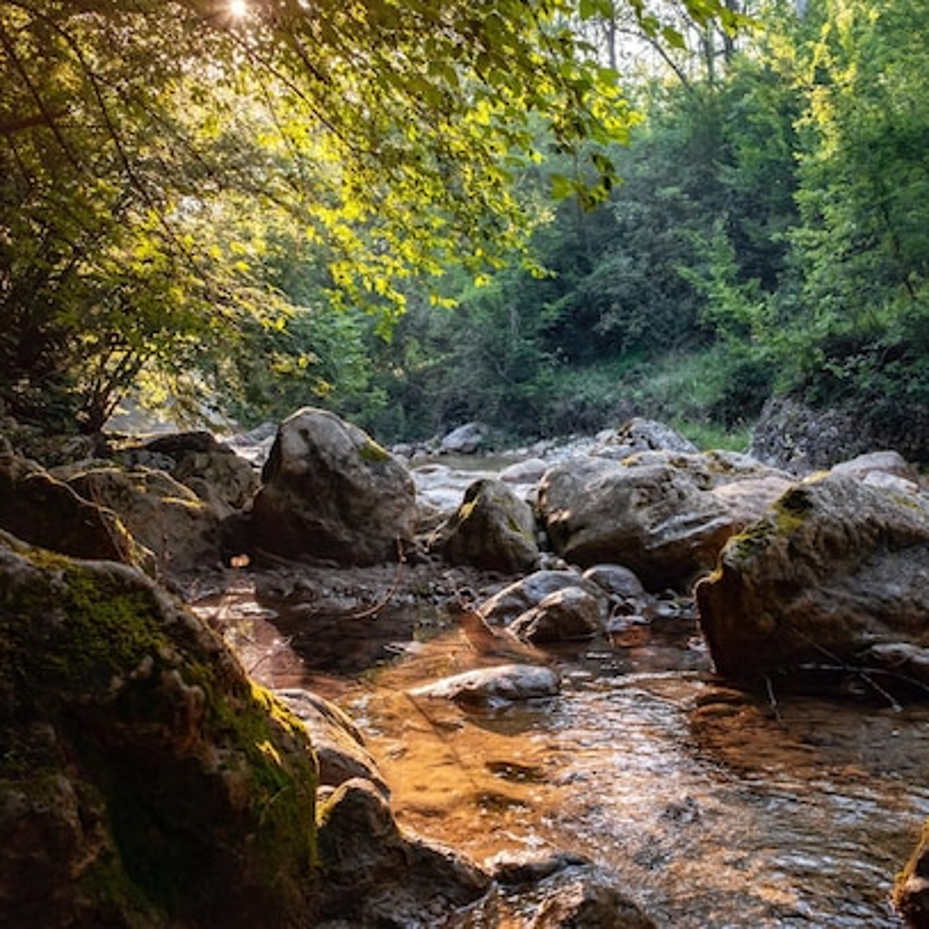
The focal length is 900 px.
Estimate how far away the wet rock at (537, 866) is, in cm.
302.1
